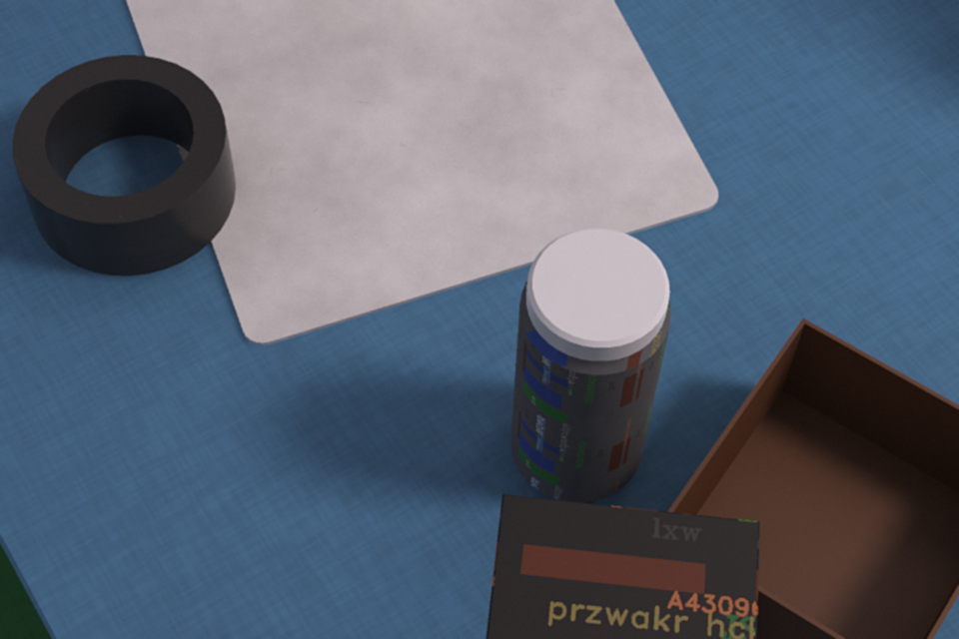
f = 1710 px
I'd like to know the width of the roll of tape at column 108, row 115. 10.6 centimetres
Who's closer to the camera, the jar at column 587, row 362 or the roll of tape at column 108, row 115? The jar
